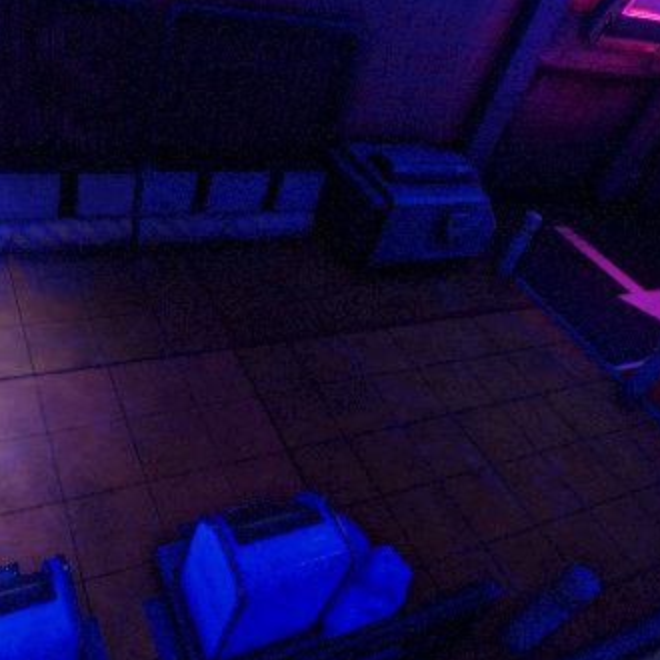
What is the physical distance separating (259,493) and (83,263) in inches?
138

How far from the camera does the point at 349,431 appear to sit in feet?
21.6

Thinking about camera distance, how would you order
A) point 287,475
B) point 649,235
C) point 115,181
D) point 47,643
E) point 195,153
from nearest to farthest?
point 47,643, point 287,475, point 115,181, point 195,153, point 649,235

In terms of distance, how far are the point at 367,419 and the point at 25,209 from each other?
14.3ft

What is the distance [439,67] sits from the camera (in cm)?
892

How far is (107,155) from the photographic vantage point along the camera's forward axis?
7353 mm

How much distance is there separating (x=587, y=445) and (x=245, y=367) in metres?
3.94

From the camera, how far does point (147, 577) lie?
4.79 metres

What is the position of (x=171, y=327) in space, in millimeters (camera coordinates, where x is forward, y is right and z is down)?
(6856, -1764, -37)

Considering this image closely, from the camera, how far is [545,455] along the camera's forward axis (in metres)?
7.25

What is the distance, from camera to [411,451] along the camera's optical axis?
6.65 m

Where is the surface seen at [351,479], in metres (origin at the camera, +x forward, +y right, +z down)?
(6.13, 0.17, 1.40)

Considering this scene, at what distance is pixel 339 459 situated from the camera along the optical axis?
20.5 feet

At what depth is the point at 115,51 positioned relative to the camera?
259 inches

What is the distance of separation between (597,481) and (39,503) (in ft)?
18.4

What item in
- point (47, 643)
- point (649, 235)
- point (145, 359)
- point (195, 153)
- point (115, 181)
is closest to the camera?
point (47, 643)

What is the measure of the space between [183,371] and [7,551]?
7.95 feet

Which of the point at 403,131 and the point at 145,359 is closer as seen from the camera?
the point at 145,359

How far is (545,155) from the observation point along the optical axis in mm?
12401

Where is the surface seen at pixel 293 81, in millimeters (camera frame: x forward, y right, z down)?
(7389, -459, -2905)

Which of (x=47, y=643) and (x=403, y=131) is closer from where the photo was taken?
(x=47, y=643)

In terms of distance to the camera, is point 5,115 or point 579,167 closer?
point 5,115

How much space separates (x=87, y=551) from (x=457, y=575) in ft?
10.3
